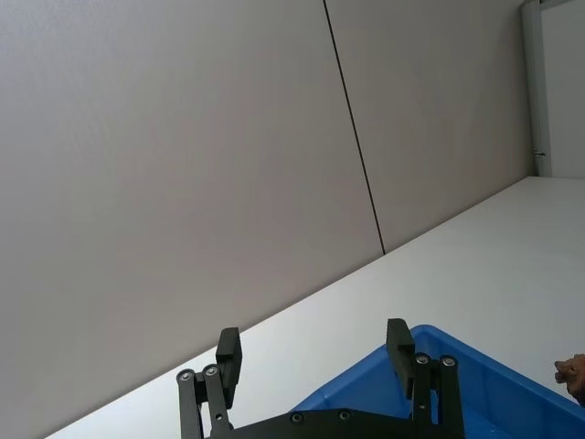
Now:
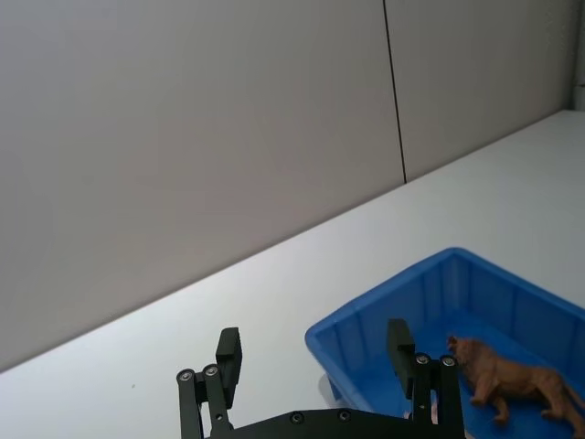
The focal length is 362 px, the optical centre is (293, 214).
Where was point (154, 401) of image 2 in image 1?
out of view
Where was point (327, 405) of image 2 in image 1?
out of view
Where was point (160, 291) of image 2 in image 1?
[135, 380]
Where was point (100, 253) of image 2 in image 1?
[73, 344]
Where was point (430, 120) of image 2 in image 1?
[402, 193]
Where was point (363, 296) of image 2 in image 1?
[333, 382]
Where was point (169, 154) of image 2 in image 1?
[146, 240]
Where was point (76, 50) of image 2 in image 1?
[60, 151]
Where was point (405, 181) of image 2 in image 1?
[383, 252]
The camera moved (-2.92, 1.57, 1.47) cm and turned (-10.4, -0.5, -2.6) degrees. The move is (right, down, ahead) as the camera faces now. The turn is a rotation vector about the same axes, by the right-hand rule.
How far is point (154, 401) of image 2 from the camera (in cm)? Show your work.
Match in image 1: out of view, so can't triangulate
Estimated depth ≈ 34.4 cm
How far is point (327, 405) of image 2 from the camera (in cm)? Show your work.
Match in image 1: out of view, so can't triangulate
Estimated depth ≈ 31.5 cm
